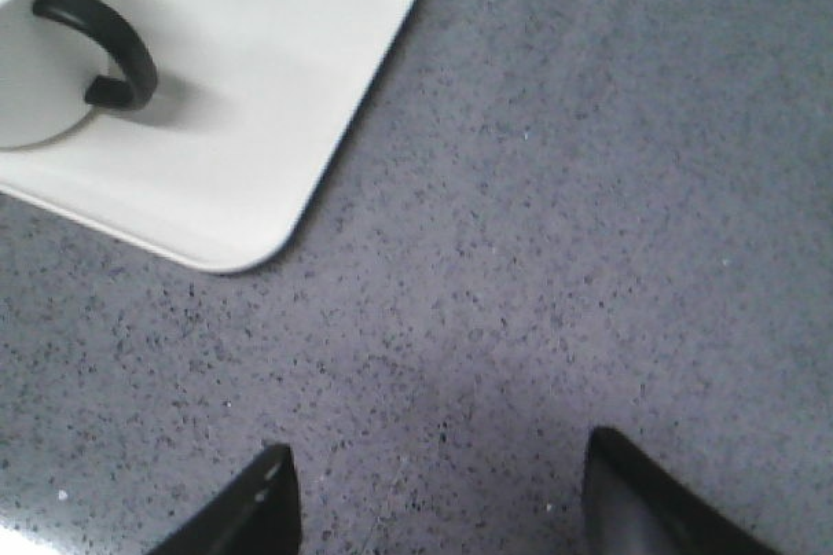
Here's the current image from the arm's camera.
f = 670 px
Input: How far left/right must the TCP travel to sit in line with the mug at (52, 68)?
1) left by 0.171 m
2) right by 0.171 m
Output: 1
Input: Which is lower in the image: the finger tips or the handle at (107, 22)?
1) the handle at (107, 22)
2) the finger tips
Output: 2
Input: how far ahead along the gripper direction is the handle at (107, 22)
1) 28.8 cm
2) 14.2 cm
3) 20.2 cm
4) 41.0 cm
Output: 3
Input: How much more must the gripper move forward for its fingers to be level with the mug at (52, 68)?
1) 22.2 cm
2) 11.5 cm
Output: 1
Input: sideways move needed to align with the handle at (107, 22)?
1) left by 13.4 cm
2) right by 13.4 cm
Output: 1
